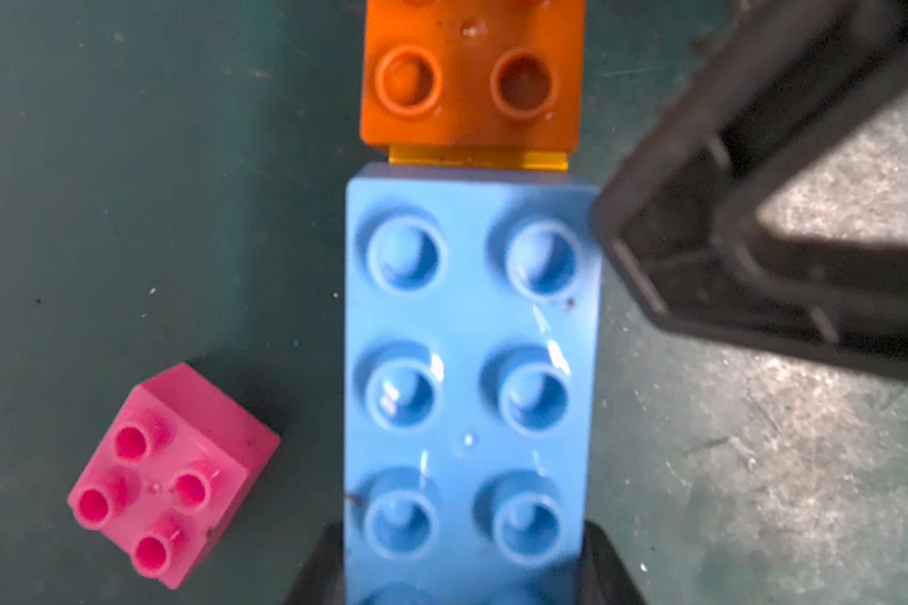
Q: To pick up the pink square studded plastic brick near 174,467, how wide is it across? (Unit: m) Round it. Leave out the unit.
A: 0.03
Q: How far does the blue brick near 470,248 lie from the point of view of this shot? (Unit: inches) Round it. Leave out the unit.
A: 3
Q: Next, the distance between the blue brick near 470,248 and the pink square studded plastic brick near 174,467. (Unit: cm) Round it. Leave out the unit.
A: 9
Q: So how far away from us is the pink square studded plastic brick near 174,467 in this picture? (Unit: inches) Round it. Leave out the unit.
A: 5
